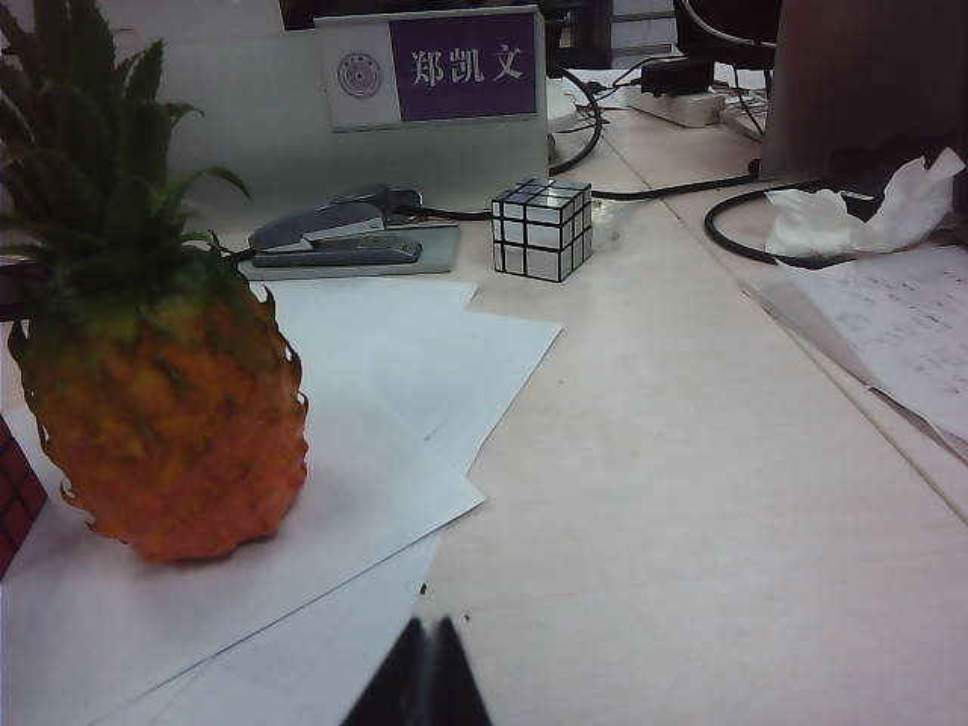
**Question:** Do I correct left or right to get aligned with the pineapple seen at 153,410? Answer in a sentence.
**Answer:** Relative to the end effector, the pineapple seen at 153,410 falls on the left.

**Question:** How far is the pineapple seen at 153,410 from me, looking through this camera? Answer in a sentence.
**Answer:** The pineapple seen at 153,410 lies at roughly 24.6 centimetres from the camera.

